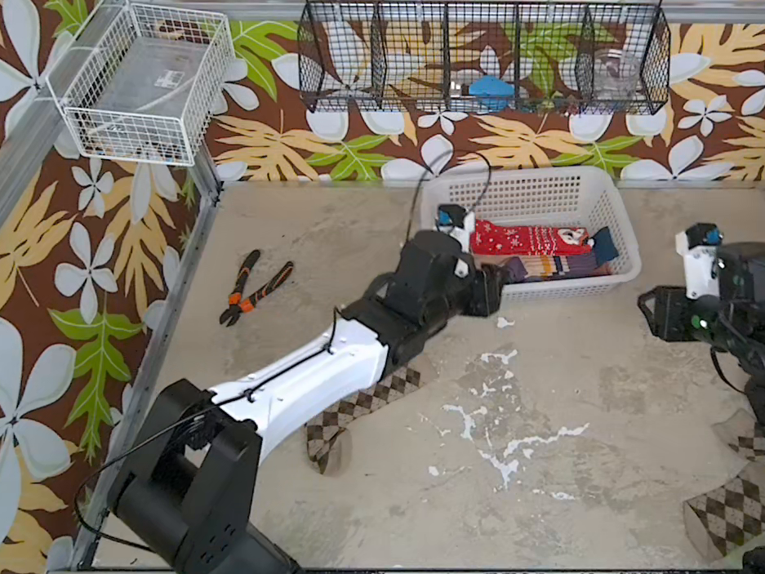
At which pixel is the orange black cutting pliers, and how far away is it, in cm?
(236, 304), 103.4 cm
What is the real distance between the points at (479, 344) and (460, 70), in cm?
46.6
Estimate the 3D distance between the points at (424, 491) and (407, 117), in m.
0.664
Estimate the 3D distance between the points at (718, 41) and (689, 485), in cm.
71.8
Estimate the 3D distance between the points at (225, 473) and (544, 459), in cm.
55.2
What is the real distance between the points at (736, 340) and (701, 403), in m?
0.377
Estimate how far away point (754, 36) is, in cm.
100.7
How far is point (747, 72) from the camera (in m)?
1.061
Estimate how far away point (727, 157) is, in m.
1.227
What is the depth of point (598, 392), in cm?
94.6
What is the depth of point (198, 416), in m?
0.487
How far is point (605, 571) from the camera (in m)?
0.792
